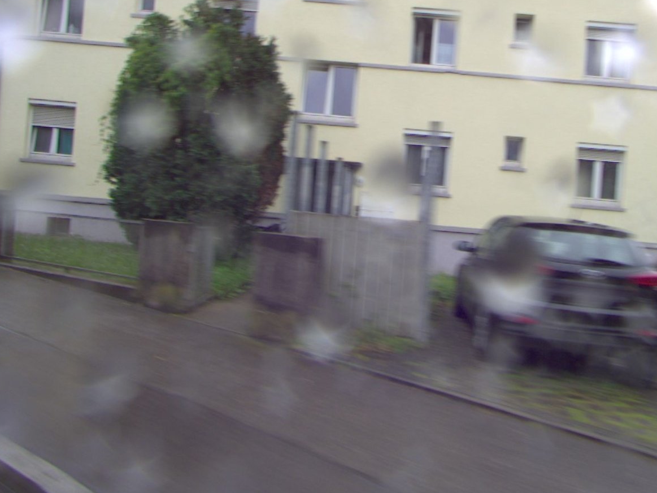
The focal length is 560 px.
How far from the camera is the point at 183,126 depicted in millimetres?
9595

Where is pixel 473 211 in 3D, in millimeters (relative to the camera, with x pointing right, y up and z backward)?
(3398, 792, -12740)

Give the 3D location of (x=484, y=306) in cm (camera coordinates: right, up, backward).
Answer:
(150, -55, -522)

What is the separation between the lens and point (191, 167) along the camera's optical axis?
369 inches

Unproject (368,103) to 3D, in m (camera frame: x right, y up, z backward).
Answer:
(0.94, 3.22, -12.99)

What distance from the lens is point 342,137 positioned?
43.0 feet

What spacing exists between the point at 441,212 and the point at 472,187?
0.92m

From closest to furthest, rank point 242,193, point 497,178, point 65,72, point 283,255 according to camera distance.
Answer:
point 283,255 < point 242,193 < point 497,178 < point 65,72

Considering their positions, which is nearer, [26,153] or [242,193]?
[242,193]

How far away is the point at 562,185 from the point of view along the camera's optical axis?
1242 centimetres

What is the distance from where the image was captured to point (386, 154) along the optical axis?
13.0m

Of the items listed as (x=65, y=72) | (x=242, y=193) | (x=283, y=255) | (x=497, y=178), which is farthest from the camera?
(x=65, y=72)

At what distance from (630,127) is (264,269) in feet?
34.3

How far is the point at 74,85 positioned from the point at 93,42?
1.07m

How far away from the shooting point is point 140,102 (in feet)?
30.6

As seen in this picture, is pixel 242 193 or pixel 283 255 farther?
pixel 242 193

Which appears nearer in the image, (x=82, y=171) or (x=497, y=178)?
(x=497, y=178)

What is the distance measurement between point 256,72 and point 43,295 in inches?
194

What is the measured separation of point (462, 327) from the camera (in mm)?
7102

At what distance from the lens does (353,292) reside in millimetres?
5858

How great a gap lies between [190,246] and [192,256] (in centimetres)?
12

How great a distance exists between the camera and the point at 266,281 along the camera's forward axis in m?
5.65

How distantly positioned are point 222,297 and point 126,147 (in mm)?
3422
